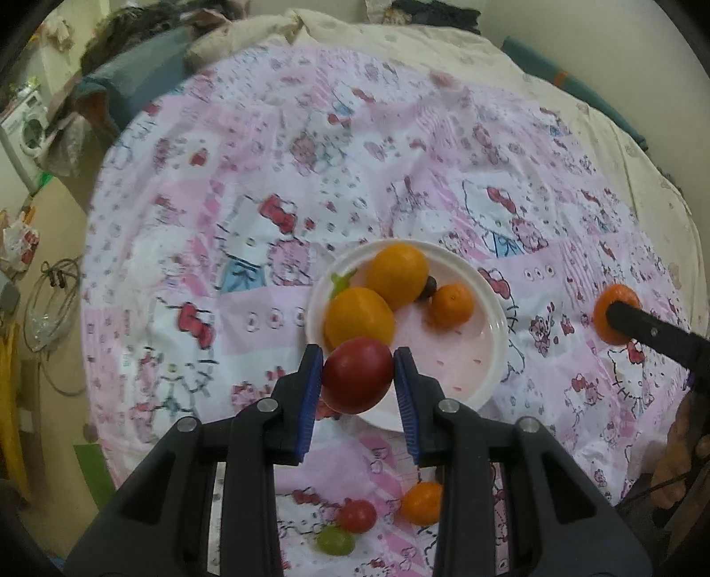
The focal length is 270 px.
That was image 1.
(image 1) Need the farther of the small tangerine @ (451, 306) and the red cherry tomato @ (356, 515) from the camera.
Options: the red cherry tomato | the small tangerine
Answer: the small tangerine
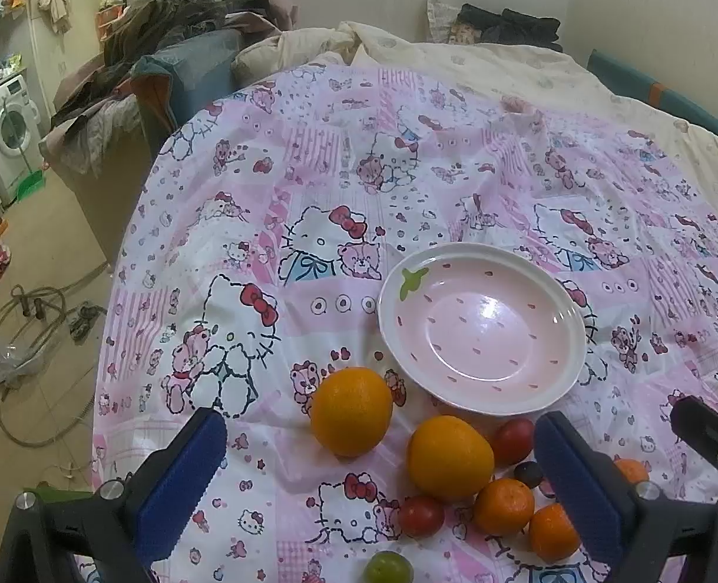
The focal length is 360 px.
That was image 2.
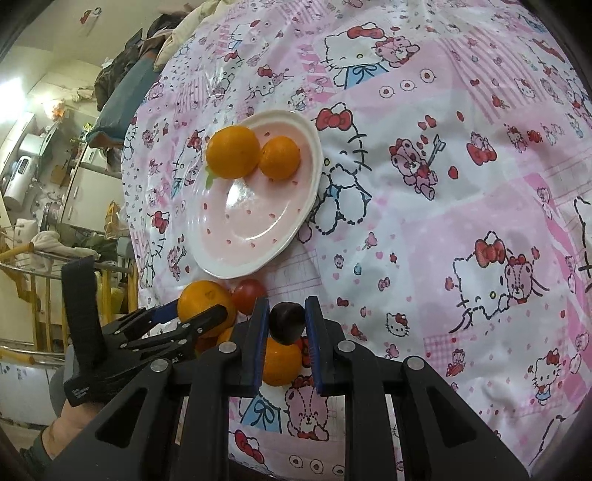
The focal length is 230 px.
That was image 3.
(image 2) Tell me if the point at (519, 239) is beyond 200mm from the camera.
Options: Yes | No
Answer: Yes
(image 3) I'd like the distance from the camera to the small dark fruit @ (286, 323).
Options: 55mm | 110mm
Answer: 110mm
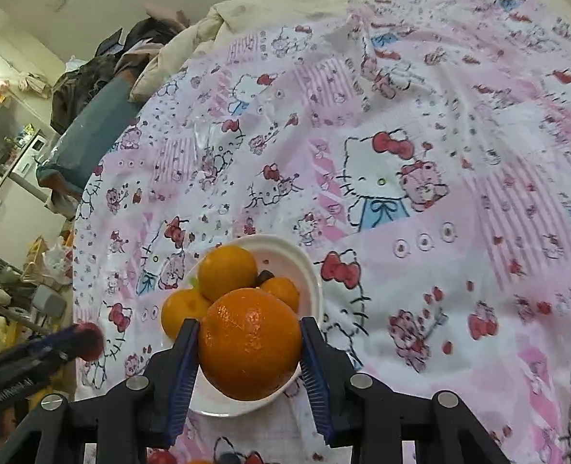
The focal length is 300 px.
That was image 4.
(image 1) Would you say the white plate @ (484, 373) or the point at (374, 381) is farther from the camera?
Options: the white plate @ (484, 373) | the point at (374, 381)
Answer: the white plate @ (484, 373)
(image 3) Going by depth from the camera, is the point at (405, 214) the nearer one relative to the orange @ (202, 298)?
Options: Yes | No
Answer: Yes
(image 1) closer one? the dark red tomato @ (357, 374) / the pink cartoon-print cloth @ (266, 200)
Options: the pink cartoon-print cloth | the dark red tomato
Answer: the dark red tomato
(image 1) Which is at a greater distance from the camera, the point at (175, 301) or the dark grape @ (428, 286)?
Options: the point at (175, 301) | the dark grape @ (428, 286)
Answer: the dark grape @ (428, 286)
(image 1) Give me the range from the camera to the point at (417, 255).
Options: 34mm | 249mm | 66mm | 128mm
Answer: 249mm
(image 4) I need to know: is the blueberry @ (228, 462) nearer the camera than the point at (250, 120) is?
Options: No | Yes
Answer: Yes
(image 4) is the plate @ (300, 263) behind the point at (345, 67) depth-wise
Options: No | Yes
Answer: No
